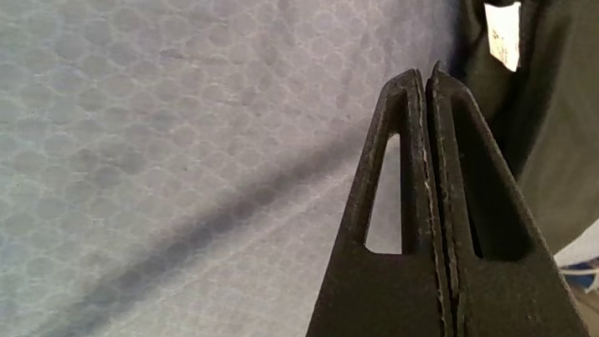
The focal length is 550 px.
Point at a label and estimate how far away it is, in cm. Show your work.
Pixel: (503, 35)
Edge pixels: (502, 7), (502, 64)
Apparent span = 64 - 7 = 57 px
Actual span ≈ 2.3 cm
Distance from the camera = focal length × actual span / apparent span = 550 × 2.3 / 57 = 22.2 cm
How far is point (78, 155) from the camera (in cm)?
15.4
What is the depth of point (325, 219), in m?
0.22
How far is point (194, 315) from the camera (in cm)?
20.1
